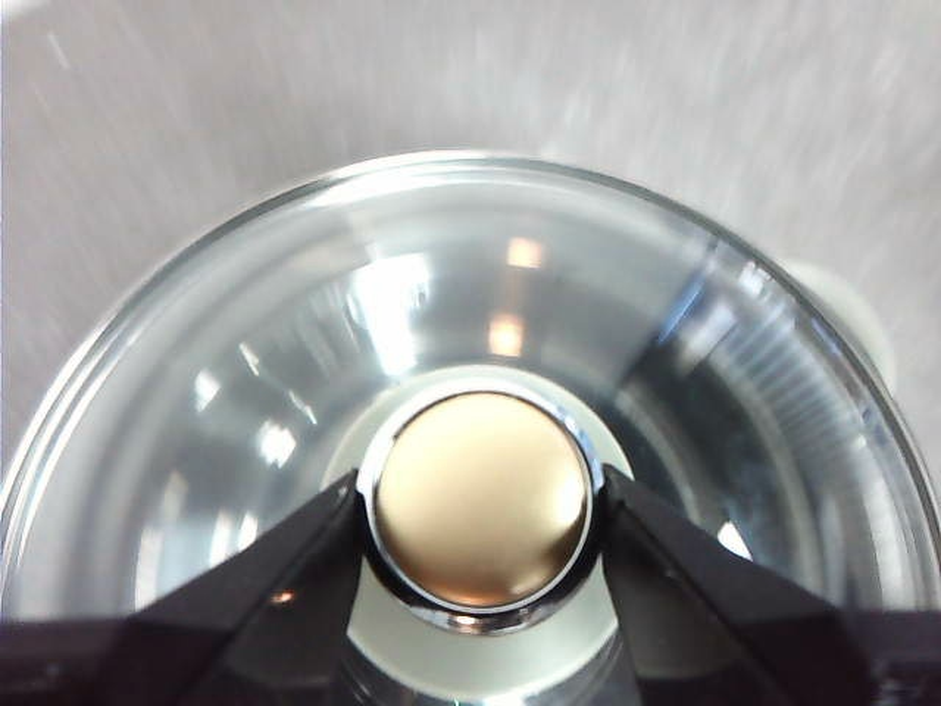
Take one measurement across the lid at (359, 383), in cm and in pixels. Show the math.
Actual span ~ 19.6 cm
Endpoints: (55, 387), (875, 377)
Span in pixels = sqrt((875 - 55)**2 + (387 - 377)**2) = 820 px
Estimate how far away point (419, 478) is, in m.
0.110
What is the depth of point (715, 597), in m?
0.082
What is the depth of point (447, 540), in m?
0.107
